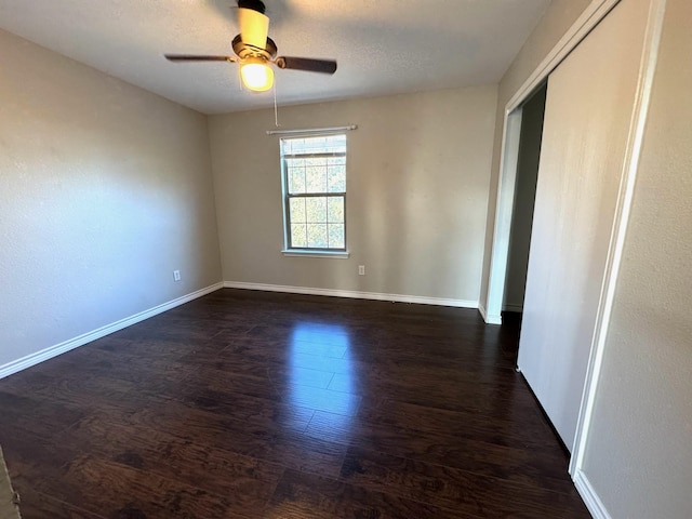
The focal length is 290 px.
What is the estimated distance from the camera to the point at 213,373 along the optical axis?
2096 mm

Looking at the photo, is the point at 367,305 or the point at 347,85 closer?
the point at 347,85

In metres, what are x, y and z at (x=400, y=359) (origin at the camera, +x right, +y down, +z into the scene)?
(0.43, 0.79, 2.26)

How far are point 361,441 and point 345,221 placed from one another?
256 cm

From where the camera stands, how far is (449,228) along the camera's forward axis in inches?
129

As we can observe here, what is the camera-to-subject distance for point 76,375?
2080mm

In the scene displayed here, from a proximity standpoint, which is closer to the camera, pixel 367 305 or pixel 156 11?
pixel 156 11

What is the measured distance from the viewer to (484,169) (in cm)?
308

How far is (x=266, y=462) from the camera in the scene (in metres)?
1.37

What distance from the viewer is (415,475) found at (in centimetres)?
130

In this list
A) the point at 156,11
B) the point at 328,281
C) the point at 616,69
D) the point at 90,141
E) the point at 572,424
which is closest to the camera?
the point at 616,69

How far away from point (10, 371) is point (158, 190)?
1.96m

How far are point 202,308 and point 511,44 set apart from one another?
3.90m

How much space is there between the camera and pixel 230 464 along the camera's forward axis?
1362 millimetres

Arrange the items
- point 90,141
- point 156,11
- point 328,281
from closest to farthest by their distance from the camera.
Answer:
point 156,11
point 90,141
point 328,281

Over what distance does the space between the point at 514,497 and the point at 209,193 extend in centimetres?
419

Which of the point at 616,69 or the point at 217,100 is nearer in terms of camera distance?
the point at 616,69

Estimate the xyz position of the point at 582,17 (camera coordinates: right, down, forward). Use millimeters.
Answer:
(1094, -1119, 1325)

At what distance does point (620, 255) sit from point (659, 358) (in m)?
0.36

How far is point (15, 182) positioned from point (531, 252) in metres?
3.67

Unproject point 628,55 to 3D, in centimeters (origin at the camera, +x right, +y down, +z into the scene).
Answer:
(103, -74, 104)

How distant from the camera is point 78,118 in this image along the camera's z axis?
2410 millimetres

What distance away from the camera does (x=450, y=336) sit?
2.63 m
